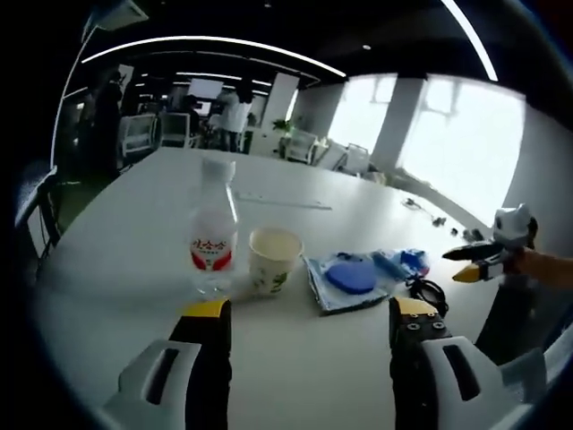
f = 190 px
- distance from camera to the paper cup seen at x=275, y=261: 0.2 metres
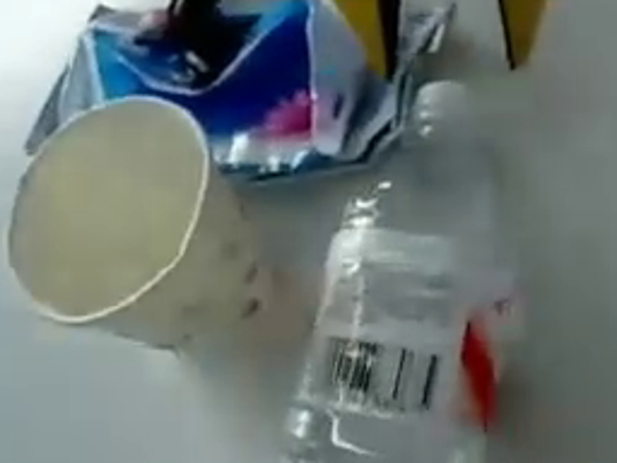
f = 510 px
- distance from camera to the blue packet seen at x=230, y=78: 0.2 metres
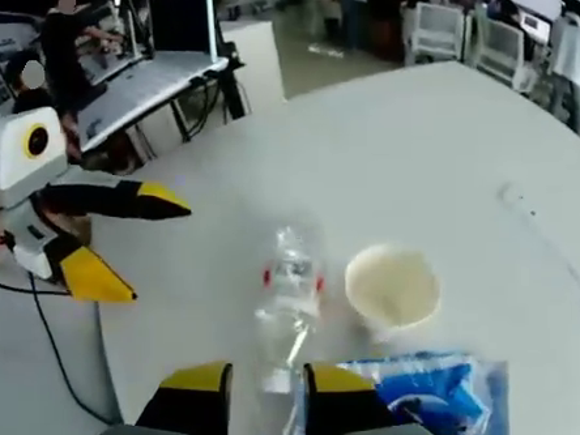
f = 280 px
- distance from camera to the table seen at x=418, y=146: 0.4 metres
